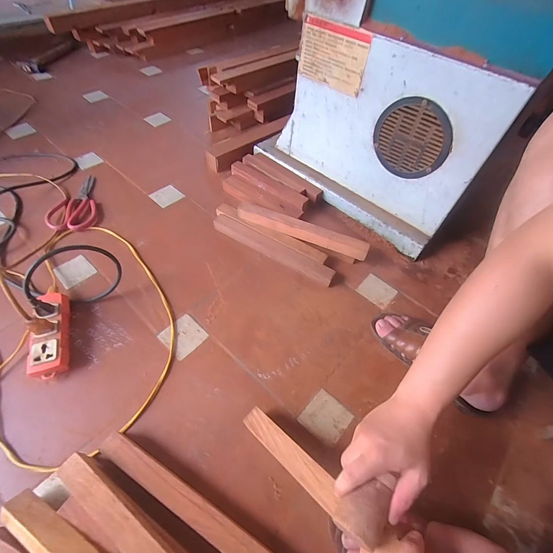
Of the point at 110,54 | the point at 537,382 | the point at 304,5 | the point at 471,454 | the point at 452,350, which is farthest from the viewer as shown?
the point at 110,54

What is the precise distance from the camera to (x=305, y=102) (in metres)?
0.769

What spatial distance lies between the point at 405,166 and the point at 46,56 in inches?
66.92

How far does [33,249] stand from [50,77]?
1074 mm

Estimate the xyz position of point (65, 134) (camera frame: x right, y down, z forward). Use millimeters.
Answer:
(-719, -484, 1006)

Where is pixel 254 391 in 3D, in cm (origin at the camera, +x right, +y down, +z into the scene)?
(-4.1, 21.4, 55.1)

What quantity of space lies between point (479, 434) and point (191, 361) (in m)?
0.542

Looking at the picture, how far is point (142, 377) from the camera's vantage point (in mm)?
551

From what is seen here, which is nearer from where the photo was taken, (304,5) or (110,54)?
(304,5)

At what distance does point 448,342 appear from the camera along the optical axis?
355 millimetres

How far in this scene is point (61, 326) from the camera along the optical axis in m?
0.563

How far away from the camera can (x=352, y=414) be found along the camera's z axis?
539 millimetres

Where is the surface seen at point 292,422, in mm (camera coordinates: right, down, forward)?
(28, 258, 521)

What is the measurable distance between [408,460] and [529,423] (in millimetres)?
386

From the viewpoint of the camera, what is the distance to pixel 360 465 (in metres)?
0.338

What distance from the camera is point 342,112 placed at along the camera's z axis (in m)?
0.711

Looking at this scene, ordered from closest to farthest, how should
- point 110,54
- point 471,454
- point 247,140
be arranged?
point 471,454 < point 247,140 < point 110,54

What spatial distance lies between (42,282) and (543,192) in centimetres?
90.1

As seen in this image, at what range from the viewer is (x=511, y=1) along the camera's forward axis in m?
0.532

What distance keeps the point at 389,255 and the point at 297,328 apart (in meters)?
0.331

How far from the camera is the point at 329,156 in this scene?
0.818 metres

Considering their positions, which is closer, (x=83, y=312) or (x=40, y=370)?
(x=40, y=370)

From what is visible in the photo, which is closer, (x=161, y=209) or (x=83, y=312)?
(x=83, y=312)
